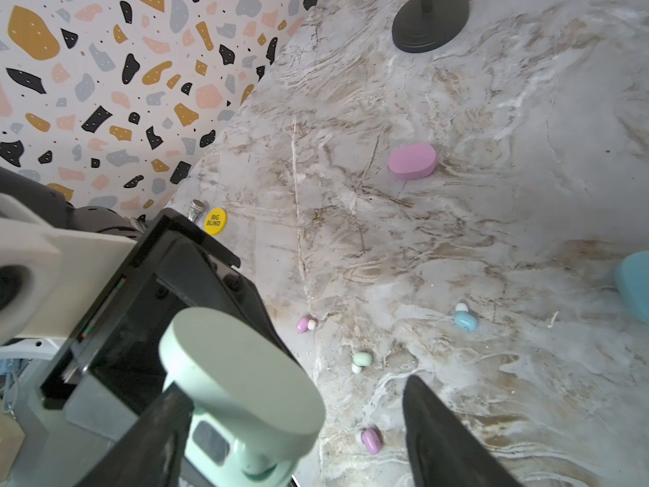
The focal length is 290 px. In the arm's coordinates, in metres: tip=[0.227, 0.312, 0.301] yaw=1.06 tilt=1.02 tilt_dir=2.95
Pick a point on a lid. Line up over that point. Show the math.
Lid: pixel (246, 373)
Going straight down, the gripper lands at: (298, 392)
Gap right in the image ≈ -0.011 m
Gap up in the image ≈ 0.004 m
Image right, in the arm's axes = (cos(yaw), sin(yaw)) = (cos(1.06), sin(1.06)) = (0.489, 0.872)
Image up, in the arm's axes = (-sin(yaw), cos(yaw)) = (-0.872, 0.489)
Move = gap right × image right + gap up × image up = -0.011 × (0.489, 0.872) + 0.004 × (-0.872, 0.489) = (-0.009, -0.008) m
New position = tip + move = (0.227, 0.312) + (-0.009, -0.008) = (0.218, 0.304) m
Length of the move = √((-0.009)² + (-0.008)²) = 0.012 m
Lined up before moving (within 0.02 m)? 0.012 < 0.02, so yes
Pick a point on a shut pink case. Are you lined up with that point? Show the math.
Shut pink case: pixel (412, 159)
Going straight down, the gripper lands at: (298, 392)
Gap right in the image ≈ 0.041 m
Gap up in the image ≈ 0.254 m
Image right, in the arm's axes = (cos(yaw), sin(yaw)) = (cos(1.06), sin(1.06)) = (0.489, 0.872)
Image up, in the arm's axes = (-sin(yaw), cos(yaw)) = (-0.872, 0.489)
Move = gap right × image right + gap up × image up = 0.041 × (0.489, 0.872) + 0.254 × (-0.872, 0.489) = (-0.201, 0.160) m
New position = tip + move = (0.227, 0.312) + (-0.201, 0.160) = (0.026, 0.472) m
Length of the move = √((-0.201)² + 0.160²) = 0.257 m
Lined up (within 0.02 m)? 0.257 ≥ 0.02, so no
